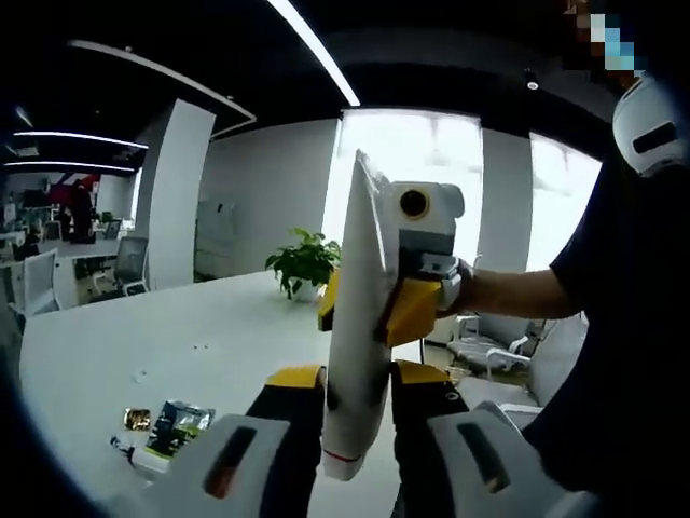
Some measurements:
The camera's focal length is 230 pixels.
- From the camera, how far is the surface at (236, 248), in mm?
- 3031 mm.
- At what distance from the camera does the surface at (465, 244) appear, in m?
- Roughly 2.201 m from the viewpoint.
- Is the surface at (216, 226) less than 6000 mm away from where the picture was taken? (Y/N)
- Y.
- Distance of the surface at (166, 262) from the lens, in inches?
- Estimated at 84.9 in.
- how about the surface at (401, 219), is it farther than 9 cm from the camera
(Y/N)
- Y.
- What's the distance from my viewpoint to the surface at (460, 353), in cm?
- Somewhere near 137.1 cm.
